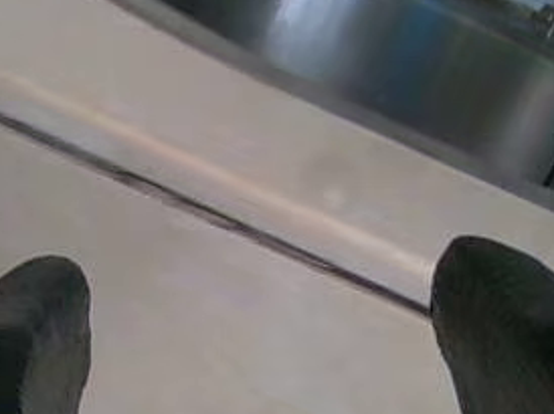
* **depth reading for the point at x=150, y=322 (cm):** 20
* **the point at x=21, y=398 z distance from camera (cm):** 6
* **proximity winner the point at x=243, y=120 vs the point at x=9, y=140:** point at x=9, y=140
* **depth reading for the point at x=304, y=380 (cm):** 20
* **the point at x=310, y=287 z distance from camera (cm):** 19
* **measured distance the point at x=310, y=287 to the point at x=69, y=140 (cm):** 6
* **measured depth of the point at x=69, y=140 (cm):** 18
